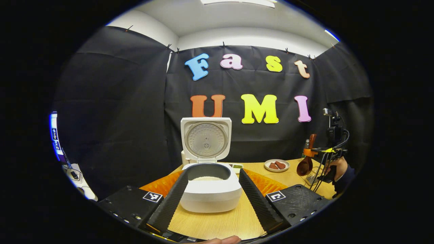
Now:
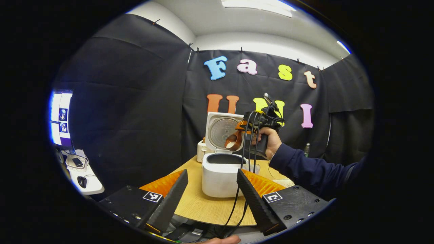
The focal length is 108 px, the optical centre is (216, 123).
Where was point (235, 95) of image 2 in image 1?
[221, 94]
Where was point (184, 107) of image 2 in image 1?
[167, 112]
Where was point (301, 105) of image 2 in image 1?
[296, 98]
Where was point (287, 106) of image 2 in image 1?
[280, 100]
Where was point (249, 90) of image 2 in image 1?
[235, 87]
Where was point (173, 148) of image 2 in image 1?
[161, 156]
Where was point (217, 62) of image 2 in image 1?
[199, 60]
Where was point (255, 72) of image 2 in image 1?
[240, 66]
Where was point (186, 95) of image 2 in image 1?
[168, 99]
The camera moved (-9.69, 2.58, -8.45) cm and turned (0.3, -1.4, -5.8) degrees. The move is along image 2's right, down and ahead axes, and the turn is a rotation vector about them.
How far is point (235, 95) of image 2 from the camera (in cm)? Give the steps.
In image 1: (221, 94)
Lens distortion: too large to triangulate
Estimated depth: about 101.7 cm
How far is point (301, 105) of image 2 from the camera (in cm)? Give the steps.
In image 1: (296, 98)
Lens distortion: too large to triangulate
Estimated depth: about 85.7 cm
